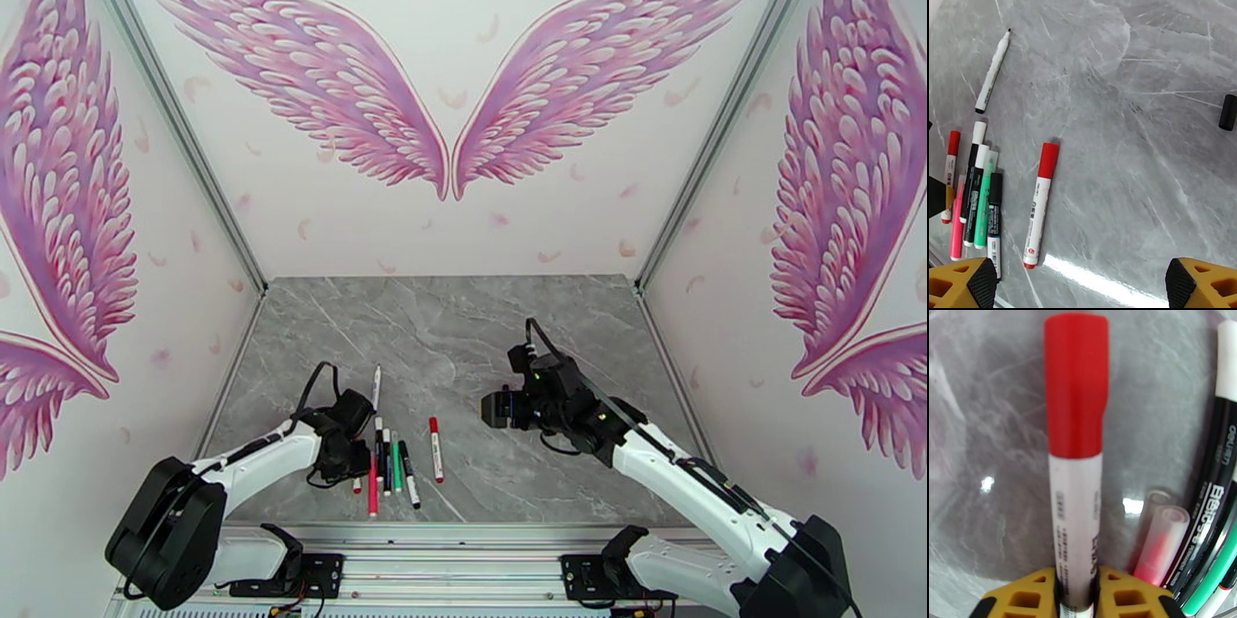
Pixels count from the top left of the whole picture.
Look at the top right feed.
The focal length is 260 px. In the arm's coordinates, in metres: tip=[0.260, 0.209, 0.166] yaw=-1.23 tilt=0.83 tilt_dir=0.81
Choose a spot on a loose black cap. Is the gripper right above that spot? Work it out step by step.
Loose black cap: pixel (1229, 112)
Where the gripper would land: (1158, 231)
Error right in the image ≈ 0.077 m
Error up in the image ≈ 0.101 m
Image right, in the arm's axes = (cos(yaw), sin(yaw)) = (cos(-1.23), sin(-1.23)) = (0.334, -0.942)
Image up, in the arm's axes = (-sin(yaw), cos(yaw)) = (0.942, 0.334)
Move = error right × image right + error up × image up = 0.077 × (0.334, -0.942) + 0.101 × (0.942, 0.334) = (0.121, -0.039) m
New position = tip + move = (0.260, 0.209) + (0.121, -0.039) = (0.381, 0.170) m
Distance to move = √(0.121² + (-0.039)²) = 0.127 m
Lined up (within 0.02 m)? 0.127 ≥ 0.02, so no
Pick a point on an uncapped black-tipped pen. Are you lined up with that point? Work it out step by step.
Uncapped black-tipped pen: pixel (993, 71)
Where the gripper would land: (1158, 231)
Error right in the image ≈ -0.211 m
Error up in the image ≈ 0.214 m
Image right, in the arm's axes = (cos(yaw), sin(yaw)) = (cos(-1.23), sin(-1.23)) = (0.334, -0.942)
Image up, in the arm's axes = (-sin(yaw), cos(yaw)) = (0.942, 0.334)
Move = error right × image right + error up × image up = -0.211 × (0.334, -0.942) + 0.214 × (0.942, 0.334) = (0.131, 0.270) m
New position = tip + move = (0.260, 0.209) + (0.131, 0.270) = (0.391, 0.479) m
Distance to move = √(0.131² + 0.270²) = 0.300 m
Lined up (within 0.02 m)? 0.300 ≥ 0.02, so no
